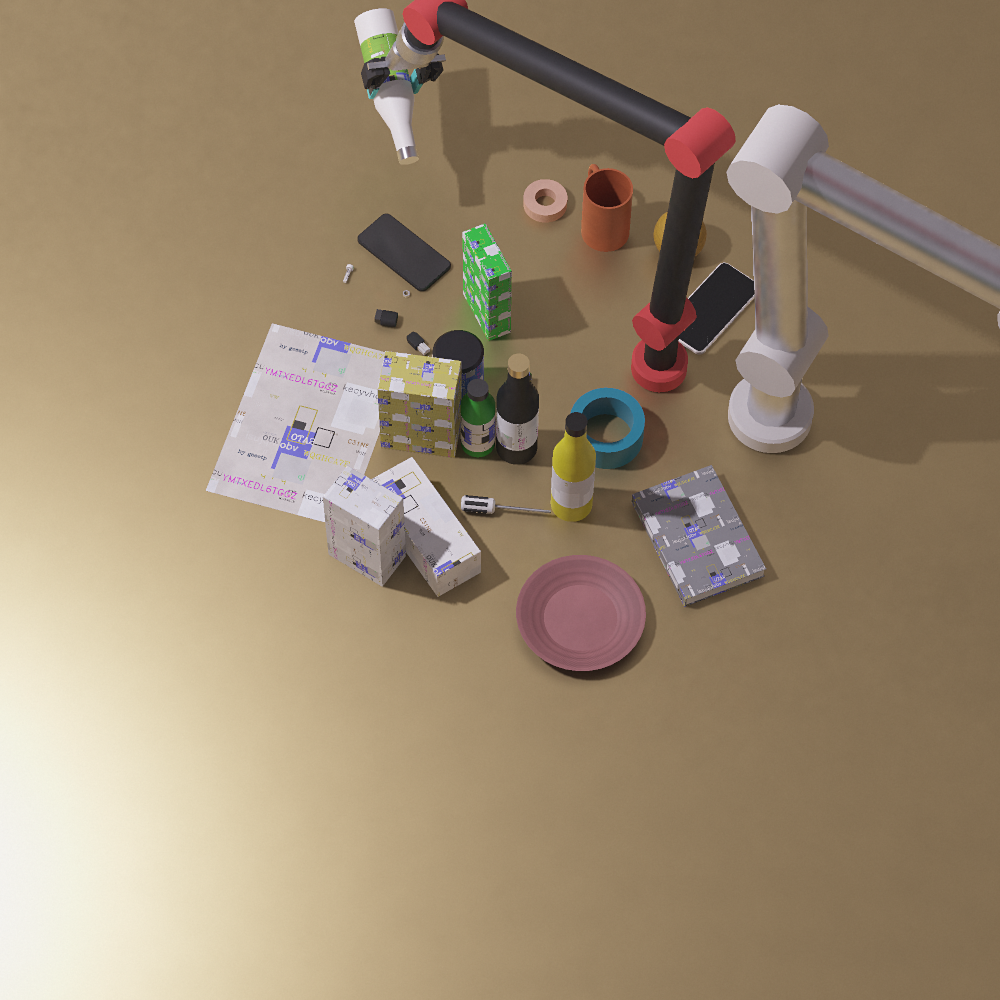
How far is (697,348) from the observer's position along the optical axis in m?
4.121

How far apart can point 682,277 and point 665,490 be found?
325 millimetres

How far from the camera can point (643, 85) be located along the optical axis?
4.365 m

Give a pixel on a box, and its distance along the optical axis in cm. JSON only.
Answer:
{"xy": [432, 530], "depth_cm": 390.7}

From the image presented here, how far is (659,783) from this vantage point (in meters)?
3.794

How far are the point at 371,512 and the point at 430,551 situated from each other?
0.432 feet

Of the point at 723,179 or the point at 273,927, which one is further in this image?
the point at 723,179

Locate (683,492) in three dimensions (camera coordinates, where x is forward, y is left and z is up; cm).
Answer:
(398.6, -26.2, 1.1)

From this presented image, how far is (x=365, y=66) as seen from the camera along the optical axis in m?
4.046

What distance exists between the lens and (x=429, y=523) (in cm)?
391.2

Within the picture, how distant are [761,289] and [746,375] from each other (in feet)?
0.641

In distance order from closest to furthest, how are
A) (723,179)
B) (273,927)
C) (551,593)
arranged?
(273,927)
(551,593)
(723,179)

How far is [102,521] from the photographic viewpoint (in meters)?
3.984

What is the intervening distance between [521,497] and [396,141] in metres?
0.564

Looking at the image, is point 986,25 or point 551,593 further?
point 986,25

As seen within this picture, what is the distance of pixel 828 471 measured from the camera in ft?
13.226

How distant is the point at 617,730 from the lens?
383.1 cm

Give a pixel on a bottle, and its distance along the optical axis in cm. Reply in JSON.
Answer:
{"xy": [517, 414], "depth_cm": 391.1}

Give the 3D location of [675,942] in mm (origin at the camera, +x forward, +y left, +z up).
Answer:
(3684, -232, -584)
